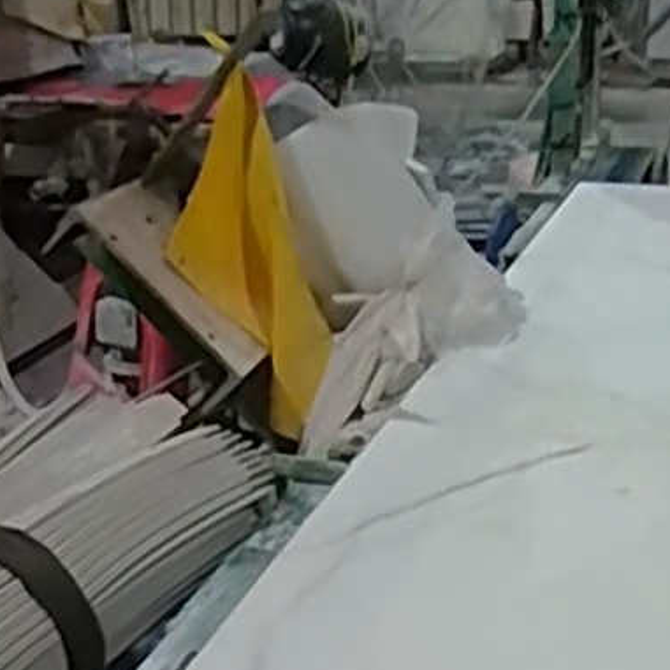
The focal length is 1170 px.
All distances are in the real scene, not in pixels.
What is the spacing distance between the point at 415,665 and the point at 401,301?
677mm

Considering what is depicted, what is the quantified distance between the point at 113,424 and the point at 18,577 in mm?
289

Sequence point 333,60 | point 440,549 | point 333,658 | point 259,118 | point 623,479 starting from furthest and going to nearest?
point 333,60 > point 259,118 > point 623,479 > point 440,549 > point 333,658

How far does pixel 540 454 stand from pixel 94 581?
0.481 metres

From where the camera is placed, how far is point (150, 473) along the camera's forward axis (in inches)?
49.62

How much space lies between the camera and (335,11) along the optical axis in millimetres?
2360

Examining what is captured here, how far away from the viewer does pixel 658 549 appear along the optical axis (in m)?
1.078

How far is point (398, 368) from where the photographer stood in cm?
147.6

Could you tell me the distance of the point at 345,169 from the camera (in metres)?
1.539

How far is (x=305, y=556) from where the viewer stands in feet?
3.479

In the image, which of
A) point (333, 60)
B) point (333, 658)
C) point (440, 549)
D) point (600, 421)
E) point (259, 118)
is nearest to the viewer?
point (333, 658)

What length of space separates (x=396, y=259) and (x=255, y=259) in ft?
0.601

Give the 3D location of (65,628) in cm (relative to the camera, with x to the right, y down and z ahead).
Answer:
(-26.0, 28.4, 111.9)

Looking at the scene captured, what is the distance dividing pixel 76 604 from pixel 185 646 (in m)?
0.227

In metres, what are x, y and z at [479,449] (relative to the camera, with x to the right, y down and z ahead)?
(0.154, 0.122, 1.253)

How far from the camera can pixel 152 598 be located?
1170mm

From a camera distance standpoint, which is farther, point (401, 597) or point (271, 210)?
point (271, 210)

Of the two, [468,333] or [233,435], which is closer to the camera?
[233,435]

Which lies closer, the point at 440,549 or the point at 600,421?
the point at 440,549

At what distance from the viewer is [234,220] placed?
4.997 feet

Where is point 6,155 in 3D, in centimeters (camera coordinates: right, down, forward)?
(-80.3, -43.8, 285.2)

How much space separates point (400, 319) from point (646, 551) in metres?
0.526

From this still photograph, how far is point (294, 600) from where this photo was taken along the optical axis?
1.004 meters
